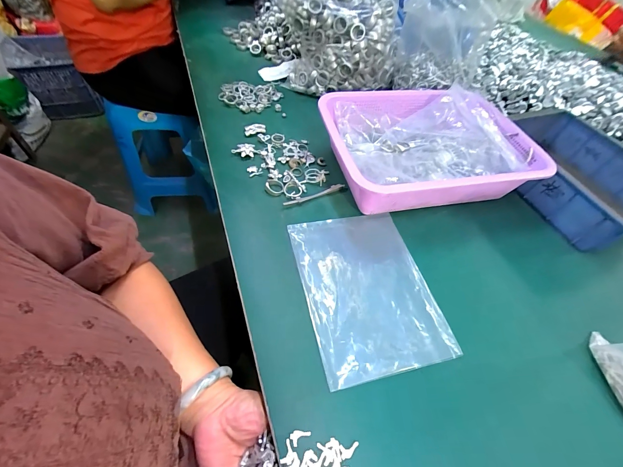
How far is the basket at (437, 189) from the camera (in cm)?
44.3
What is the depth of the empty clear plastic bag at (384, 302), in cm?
34.2
